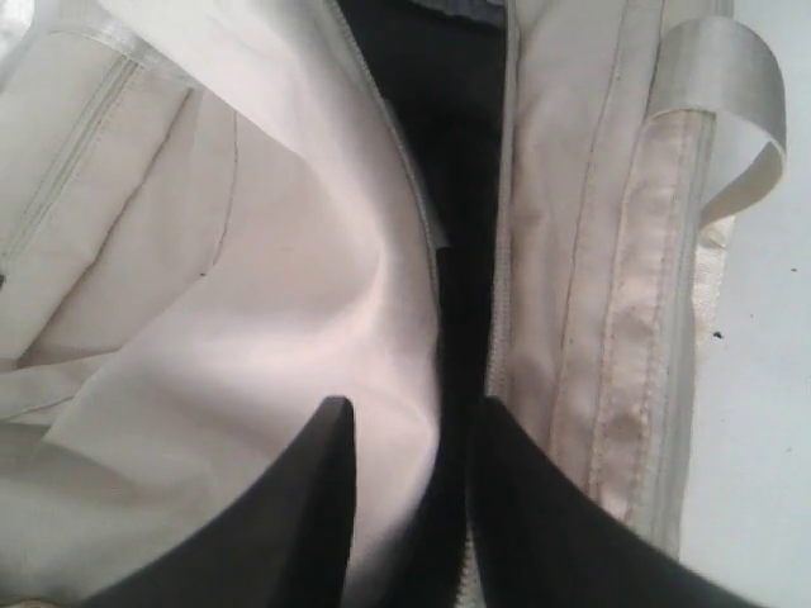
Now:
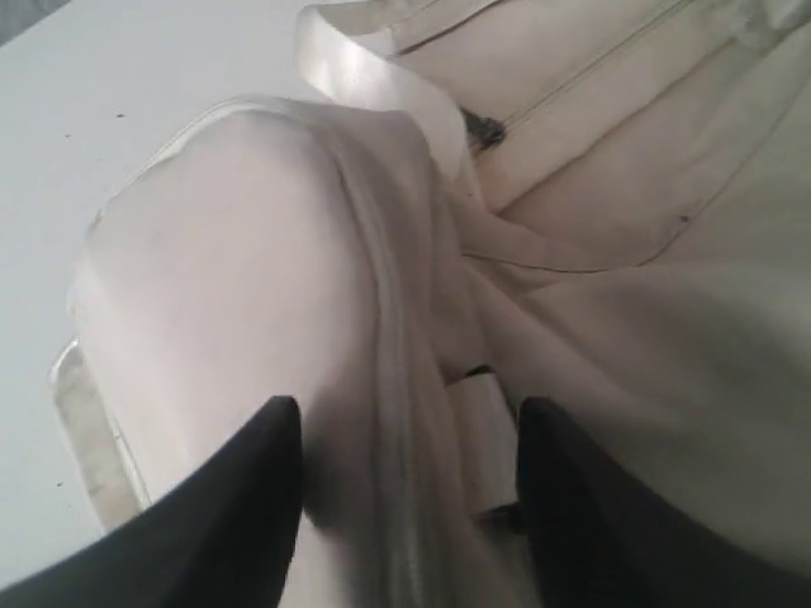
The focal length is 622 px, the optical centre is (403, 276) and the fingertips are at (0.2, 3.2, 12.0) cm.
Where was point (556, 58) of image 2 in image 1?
[21, 180]
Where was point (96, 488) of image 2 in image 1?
out of view
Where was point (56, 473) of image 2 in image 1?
out of view
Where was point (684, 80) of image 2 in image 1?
[164, 146]
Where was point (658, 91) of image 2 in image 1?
[144, 168]
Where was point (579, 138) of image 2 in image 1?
[82, 248]
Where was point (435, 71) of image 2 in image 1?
out of view
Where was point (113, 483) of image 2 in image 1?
out of view
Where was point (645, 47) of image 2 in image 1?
[106, 137]
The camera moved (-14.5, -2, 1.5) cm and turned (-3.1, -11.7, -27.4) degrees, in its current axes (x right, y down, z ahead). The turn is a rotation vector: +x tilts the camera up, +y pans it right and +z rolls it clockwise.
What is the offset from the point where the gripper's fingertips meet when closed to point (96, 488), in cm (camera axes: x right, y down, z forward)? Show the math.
Match in image 1: out of view, so can't triangulate
Depth by eye ≈ 30.4 cm
Right of the camera ≈ -14.8 cm
Down from the camera ≈ 10.2 cm
From the fingertips = (right, down, depth) − fingertips = (-14.8, 10.2, 30.4) − (0.2, 3.2, 12.0) = (-15.0, 7.0, 18.4) cm
Would the fingertips close on that exact spot? no
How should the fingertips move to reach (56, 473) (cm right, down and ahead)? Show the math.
Match in image 1: out of view, so can't triangulate
Depth by eye ≈ 31.0 cm
Right of the camera ≈ -17.1 cm
Down from the camera ≈ 9.7 cm
From the fingertips = (right, down, depth) − fingertips = (-17.1, 9.7, 31.0) − (0.2, 3.2, 12.0) = (-17.3, 6.5, 19.0) cm
Would the fingertips close on that exact spot? no
